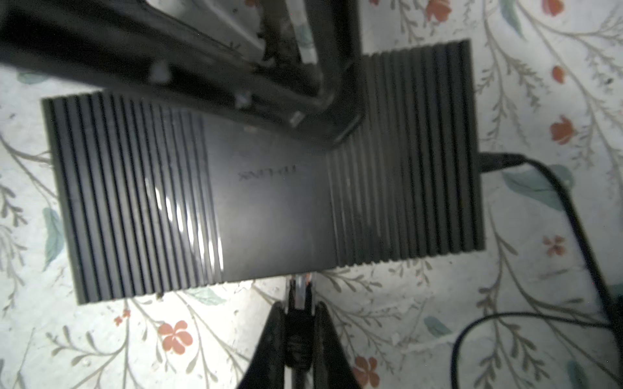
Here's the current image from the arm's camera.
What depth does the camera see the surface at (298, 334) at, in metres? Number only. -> 0.080
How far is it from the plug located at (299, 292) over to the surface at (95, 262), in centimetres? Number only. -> 7.5
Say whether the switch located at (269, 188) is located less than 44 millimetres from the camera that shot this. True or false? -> False
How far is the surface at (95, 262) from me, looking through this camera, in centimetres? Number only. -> 7.7
